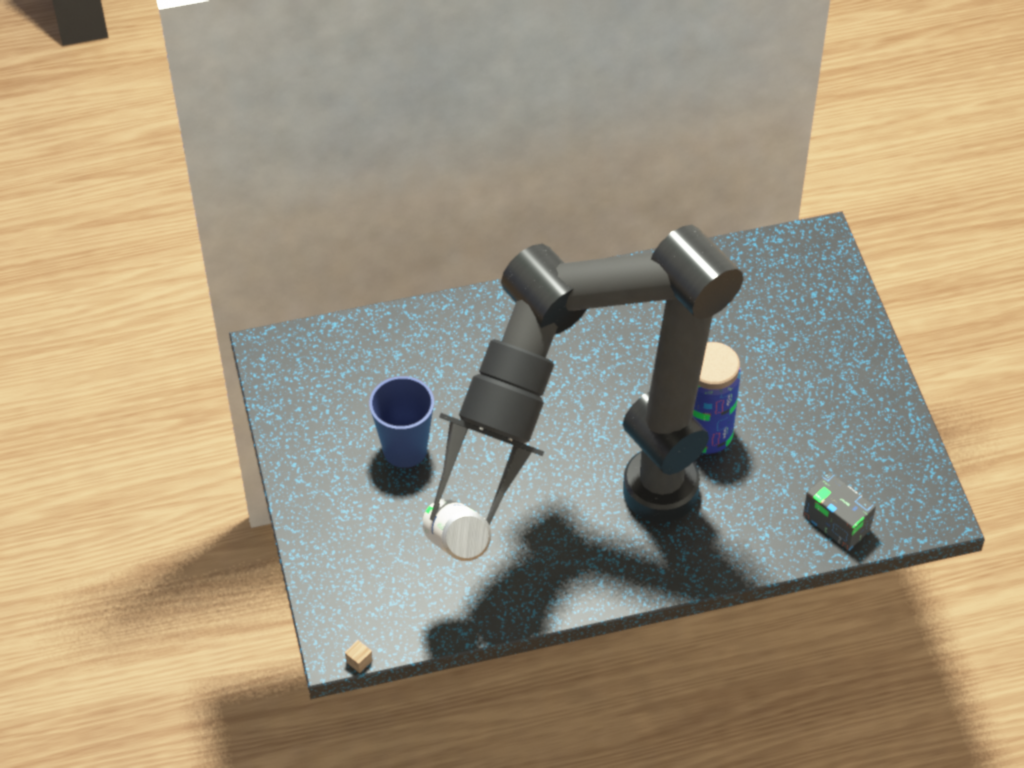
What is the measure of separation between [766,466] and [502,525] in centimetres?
32.5

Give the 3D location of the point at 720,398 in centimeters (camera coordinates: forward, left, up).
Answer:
(271.2, -24.1, -1.7)

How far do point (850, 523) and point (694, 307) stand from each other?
0.402m

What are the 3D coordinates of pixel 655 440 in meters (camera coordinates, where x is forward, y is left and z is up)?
(2.641, -0.161, -0.064)

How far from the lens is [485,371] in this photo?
2.511 meters

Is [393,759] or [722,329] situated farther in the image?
[393,759]

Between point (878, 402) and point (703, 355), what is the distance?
385 mm

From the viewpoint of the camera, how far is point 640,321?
2.926m

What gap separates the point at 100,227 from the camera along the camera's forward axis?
3.907 meters

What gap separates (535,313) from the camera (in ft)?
8.218

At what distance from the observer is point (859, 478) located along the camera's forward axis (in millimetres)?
2786

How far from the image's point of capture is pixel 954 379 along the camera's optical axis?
3.713 meters

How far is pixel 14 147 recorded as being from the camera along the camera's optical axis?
401.2 centimetres

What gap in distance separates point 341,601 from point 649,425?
0.407 meters

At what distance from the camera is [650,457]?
8.736ft

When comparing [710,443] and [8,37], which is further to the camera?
[8,37]

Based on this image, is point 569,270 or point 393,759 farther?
point 393,759

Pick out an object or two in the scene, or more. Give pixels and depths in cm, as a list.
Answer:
- box (839,510): 269.9 cm
- jar (718,395): 270.6 cm
